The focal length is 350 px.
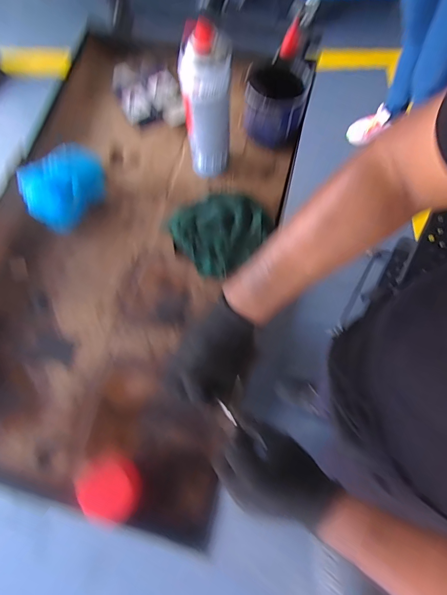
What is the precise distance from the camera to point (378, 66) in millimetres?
1772

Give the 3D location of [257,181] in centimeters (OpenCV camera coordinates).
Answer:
(5.8, -20.0, 60.7)

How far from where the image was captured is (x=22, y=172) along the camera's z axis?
1.804ft

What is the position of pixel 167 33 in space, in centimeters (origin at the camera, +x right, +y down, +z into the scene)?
(-31.5, -148.3, 198.0)

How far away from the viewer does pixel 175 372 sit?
433mm

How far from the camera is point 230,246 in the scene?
0.56m

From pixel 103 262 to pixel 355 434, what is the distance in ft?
1.55

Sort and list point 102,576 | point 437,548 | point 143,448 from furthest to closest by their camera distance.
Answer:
point 102,576 > point 143,448 > point 437,548

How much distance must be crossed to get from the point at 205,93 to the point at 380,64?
70.40 inches

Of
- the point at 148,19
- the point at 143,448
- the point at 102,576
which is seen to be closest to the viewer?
the point at 143,448

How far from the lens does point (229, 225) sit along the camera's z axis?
56.8 cm

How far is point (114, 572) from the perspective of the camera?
1.56 meters

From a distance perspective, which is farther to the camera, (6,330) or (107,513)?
(6,330)

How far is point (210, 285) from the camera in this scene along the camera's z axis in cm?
54.6

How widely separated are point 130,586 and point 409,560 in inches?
66.85

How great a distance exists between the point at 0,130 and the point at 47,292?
1814 millimetres

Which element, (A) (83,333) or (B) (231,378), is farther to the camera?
(A) (83,333)

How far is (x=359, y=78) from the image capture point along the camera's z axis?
1.79 m

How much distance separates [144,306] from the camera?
55.1 centimetres

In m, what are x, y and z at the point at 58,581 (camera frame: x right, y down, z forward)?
(-0.706, 1.214, 1.506)

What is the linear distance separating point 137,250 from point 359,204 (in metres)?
0.36

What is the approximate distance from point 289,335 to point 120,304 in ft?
2.87

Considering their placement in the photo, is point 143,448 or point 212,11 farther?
point 212,11
